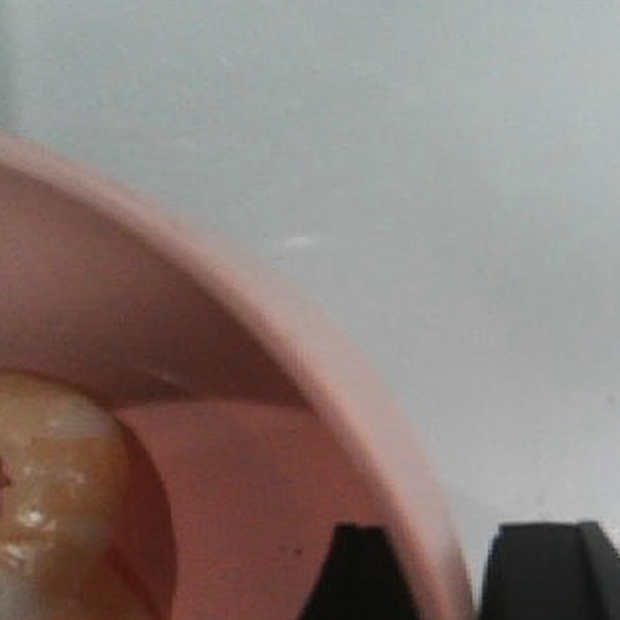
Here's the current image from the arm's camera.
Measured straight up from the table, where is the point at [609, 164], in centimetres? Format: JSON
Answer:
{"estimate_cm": 0.0}
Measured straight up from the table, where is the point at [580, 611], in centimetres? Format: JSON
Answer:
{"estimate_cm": 11.3}
